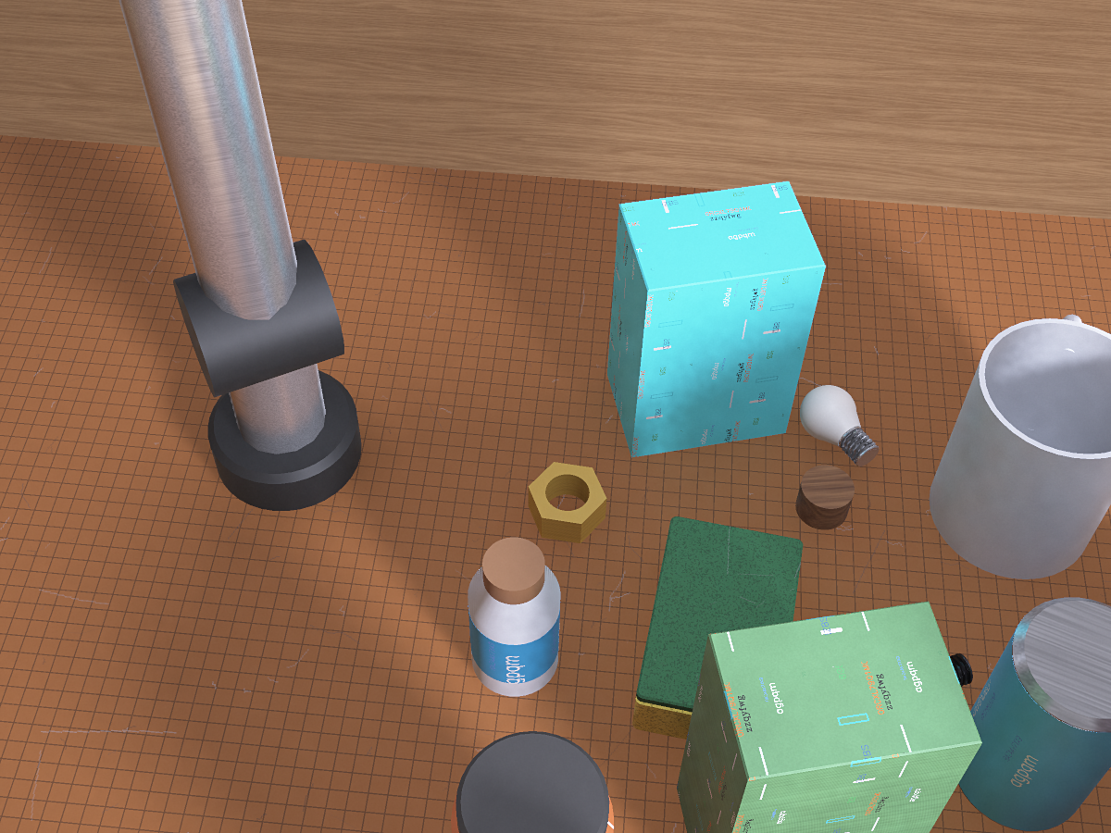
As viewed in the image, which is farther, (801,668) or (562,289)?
(562,289)

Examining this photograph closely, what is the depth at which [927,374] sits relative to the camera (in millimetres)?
887

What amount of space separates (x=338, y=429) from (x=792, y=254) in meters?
0.269

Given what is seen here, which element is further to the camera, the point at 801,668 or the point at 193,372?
the point at 193,372

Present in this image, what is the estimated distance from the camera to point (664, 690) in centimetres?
71.3

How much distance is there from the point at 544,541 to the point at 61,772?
0.278 meters

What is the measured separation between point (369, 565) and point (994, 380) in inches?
14.13

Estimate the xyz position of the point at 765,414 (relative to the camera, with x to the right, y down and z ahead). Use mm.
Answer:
(122, -1, 837)

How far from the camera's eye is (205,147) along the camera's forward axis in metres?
0.637

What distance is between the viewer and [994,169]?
207.2 cm

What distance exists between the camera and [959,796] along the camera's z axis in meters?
0.723

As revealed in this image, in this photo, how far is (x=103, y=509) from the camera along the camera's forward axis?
818 millimetres

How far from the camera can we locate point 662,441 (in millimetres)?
837

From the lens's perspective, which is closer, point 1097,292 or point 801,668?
point 801,668

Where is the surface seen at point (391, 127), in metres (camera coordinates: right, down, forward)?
(-0.240, -0.422, 2.107)

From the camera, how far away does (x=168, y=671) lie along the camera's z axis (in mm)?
757

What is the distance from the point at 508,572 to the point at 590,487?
0.132 metres
